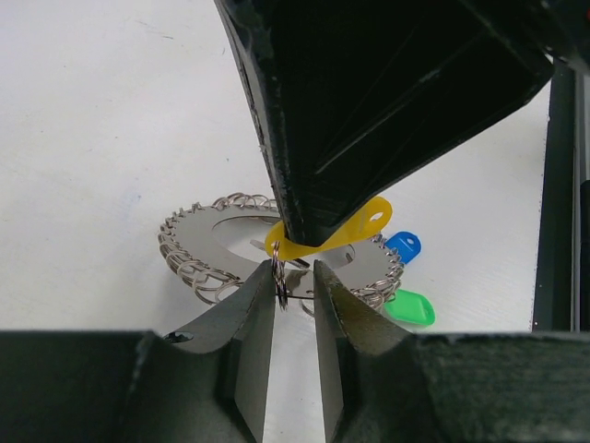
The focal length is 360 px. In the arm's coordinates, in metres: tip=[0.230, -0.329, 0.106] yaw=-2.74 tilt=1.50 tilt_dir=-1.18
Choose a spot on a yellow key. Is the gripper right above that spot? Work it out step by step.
Yellow key: at (373, 216)
Spot straight below the gripper: (286, 272)
Gap right in the image ≈ 0.031 m
Gap up in the image ≈ 0.010 m
Image right, in the arm's axes = (cos(yaw), sin(yaw)) = (cos(-2.74), sin(-2.74)) = (-0.920, -0.391)
Image up, in the arm's axes = (-sin(yaw), cos(yaw)) = (0.391, -0.920)
Move = gap right × image right + gap up × image up = 0.031 × (-0.920, -0.391) + 0.010 × (0.391, -0.920) = (-0.025, -0.021) m
Goal = tip + move = (0.230, -0.329) + (-0.025, -0.021) = (0.205, -0.350) m
Distance to move = √((-0.025)² + (-0.021)²) = 0.033 m
Lined up (within 0.02 m)? 0.033 ≥ 0.02, so no
